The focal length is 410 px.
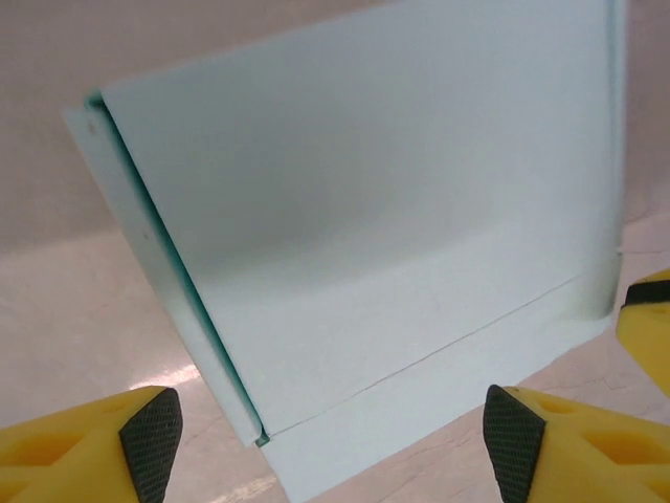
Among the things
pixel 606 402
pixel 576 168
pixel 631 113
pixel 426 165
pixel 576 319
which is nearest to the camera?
pixel 426 165

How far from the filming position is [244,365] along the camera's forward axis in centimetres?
10.7

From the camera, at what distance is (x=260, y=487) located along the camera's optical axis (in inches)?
7.07

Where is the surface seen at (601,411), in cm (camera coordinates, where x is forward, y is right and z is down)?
(7.5, 5.0, 2.9)

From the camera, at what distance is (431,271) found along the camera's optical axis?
12.3 cm

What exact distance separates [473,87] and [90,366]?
149 mm

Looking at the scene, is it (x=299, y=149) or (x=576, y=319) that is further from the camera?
(x=576, y=319)

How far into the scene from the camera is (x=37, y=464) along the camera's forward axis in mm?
69

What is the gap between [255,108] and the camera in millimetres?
89

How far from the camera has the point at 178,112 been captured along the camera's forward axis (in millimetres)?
84

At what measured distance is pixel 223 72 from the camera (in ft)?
0.28

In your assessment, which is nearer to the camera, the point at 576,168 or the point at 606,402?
the point at 576,168

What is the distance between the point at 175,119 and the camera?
8.4cm

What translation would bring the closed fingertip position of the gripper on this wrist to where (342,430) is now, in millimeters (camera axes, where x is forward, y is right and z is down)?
(41, 4, 23)

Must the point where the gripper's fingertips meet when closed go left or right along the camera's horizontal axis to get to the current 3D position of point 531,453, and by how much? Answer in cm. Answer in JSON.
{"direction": "right", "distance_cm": 3.6}

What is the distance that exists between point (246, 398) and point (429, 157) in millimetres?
83

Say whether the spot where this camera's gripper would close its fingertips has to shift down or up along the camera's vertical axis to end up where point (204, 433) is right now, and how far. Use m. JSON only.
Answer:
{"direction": "down", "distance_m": 0.036}

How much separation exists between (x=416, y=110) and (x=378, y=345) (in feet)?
0.22

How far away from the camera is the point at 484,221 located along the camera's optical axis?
0.409 feet

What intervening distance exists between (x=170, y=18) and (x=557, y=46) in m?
0.11

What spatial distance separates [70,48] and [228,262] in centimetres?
7.8

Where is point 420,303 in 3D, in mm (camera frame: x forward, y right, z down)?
(126, 28, 15)

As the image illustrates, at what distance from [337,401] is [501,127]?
95 millimetres

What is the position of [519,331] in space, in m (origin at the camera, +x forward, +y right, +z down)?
(0.150, 0.070, 0.029)

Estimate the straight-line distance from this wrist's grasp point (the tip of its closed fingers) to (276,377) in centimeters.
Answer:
2.6

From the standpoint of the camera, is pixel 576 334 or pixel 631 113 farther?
pixel 631 113

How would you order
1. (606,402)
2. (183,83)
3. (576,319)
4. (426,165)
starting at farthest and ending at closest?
(606,402) > (576,319) > (426,165) > (183,83)
